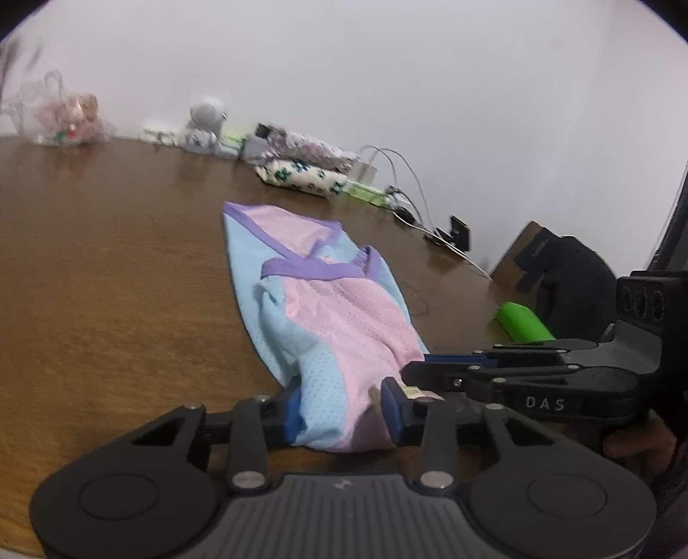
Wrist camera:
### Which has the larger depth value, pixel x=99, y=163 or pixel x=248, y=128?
pixel x=248, y=128

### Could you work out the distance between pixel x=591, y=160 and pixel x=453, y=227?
882 millimeters

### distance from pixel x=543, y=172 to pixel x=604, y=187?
289 millimeters

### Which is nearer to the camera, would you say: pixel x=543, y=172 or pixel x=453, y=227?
pixel x=453, y=227

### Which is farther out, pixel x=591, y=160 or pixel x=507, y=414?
pixel x=591, y=160

